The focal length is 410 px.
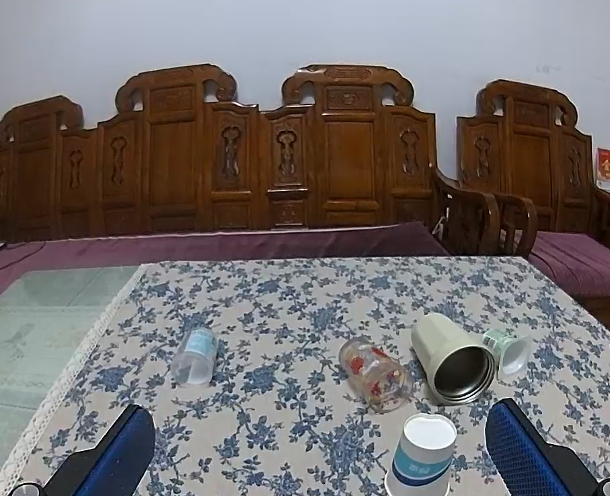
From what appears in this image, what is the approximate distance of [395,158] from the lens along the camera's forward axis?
1.601 m

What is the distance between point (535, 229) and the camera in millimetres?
1061

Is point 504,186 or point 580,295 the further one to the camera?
point 504,186

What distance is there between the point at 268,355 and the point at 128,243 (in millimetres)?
1097

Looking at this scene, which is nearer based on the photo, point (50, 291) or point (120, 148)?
point (50, 291)

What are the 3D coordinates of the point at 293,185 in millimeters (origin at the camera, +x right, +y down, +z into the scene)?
(-45, -246, 1614)

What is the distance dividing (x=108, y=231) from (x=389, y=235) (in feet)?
3.800

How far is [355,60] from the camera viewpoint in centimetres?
155.3

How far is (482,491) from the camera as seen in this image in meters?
0.356

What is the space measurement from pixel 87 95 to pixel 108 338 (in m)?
1.386

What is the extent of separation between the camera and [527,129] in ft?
5.159

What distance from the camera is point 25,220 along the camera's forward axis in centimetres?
162.0

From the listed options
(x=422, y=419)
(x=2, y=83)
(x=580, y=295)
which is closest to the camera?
(x=422, y=419)

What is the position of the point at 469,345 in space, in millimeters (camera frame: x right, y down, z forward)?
(204, 118, 472)

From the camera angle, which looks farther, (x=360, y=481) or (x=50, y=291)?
(x=50, y=291)

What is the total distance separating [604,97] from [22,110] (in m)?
2.775

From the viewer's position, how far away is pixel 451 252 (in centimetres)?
138.9

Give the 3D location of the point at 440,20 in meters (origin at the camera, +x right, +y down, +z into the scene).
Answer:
(0.553, -0.975, 1.493)

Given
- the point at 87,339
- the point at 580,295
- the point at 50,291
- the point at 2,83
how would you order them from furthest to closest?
the point at 2,83 → the point at 580,295 → the point at 50,291 → the point at 87,339

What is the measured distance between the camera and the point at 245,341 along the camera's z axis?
655mm

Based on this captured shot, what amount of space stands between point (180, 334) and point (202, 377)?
14.5cm

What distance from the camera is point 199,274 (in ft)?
2.996

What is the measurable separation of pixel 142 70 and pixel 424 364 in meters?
1.622
